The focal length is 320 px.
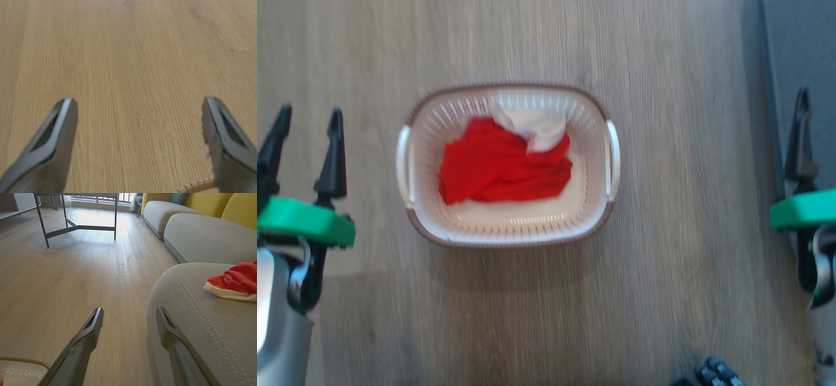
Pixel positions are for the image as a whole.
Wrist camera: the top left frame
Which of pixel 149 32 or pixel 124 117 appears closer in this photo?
pixel 124 117

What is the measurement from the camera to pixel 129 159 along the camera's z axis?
545 mm

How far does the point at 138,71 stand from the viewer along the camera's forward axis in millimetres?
670

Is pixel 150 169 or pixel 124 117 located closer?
pixel 150 169

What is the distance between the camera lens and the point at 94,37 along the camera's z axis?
74.1cm

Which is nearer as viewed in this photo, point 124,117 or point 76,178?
point 76,178

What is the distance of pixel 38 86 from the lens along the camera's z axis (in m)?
0.648

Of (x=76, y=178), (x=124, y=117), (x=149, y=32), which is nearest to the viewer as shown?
(x=76, y=178)

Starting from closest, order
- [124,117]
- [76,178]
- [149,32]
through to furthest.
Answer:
[76,178]
[124,117]
[149,32]

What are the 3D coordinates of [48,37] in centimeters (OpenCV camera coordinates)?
(-18.9, -14.0, 74.2)

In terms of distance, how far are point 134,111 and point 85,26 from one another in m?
0.282

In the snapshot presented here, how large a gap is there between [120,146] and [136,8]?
16.04 inches

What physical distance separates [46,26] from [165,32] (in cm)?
28.9

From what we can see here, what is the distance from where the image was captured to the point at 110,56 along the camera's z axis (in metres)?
0.701

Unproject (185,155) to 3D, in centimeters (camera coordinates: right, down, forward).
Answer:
(9.7, 10.0, 54.7)

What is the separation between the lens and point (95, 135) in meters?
0.576

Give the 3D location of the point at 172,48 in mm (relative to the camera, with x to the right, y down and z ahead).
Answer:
(100, -112, 716)

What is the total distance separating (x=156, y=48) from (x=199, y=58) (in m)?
0.099

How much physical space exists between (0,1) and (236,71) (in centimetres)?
62.6

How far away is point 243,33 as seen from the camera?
0.748 metres

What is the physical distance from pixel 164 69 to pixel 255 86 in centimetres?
19.4

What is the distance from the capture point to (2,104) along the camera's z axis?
62.3 cm

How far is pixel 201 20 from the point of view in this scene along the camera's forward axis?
77.8 centimetres
